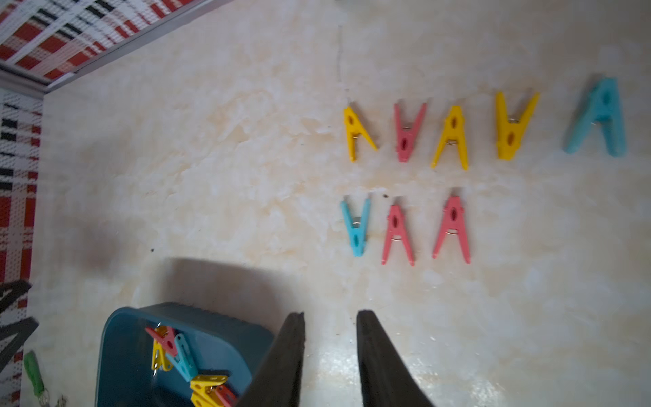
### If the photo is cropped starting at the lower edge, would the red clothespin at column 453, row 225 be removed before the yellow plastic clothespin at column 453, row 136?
yes

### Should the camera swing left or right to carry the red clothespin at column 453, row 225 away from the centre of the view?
left

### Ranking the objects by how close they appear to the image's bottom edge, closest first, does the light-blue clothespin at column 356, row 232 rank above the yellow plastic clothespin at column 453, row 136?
yes

